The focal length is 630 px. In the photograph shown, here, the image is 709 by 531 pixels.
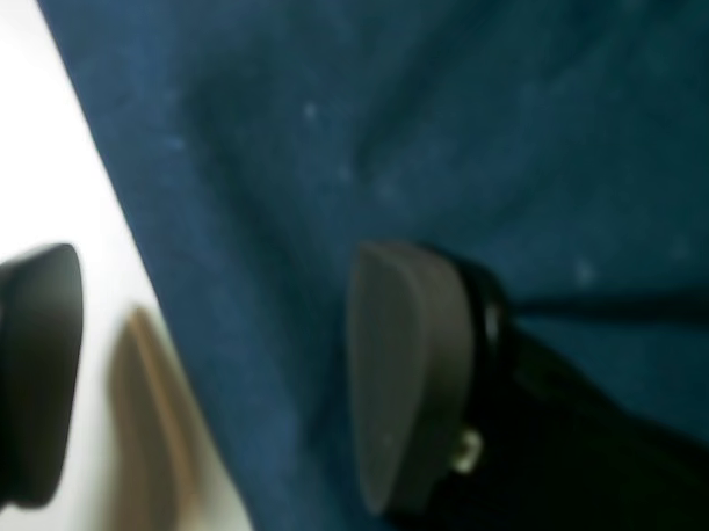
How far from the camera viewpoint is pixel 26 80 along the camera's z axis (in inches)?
5.07

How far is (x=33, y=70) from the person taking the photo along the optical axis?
0.129 metres

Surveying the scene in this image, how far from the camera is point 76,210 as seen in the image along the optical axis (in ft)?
0.406

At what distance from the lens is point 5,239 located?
4.77 inches
